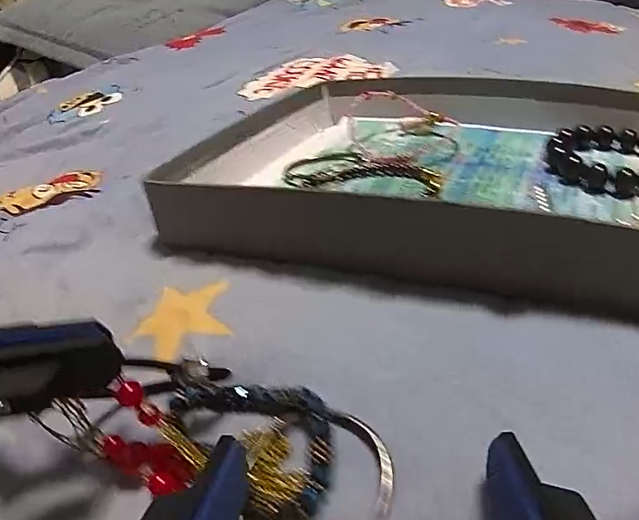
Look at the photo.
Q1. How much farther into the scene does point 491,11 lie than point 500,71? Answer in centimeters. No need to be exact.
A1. Approximately 33 centimetres.

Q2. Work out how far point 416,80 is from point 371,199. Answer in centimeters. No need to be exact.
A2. Approximately 20 centimetres.

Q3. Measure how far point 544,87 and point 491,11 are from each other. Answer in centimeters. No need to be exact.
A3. Approximately 60 centimetres.

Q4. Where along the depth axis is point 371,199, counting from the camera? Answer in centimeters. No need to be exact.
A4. Approximately 18 centimetres.

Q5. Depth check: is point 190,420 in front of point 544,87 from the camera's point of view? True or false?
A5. True.

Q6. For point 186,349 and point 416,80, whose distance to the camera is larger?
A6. Point 416,80.

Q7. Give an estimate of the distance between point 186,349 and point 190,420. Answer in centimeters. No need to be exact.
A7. Approximately 3 centimetres.

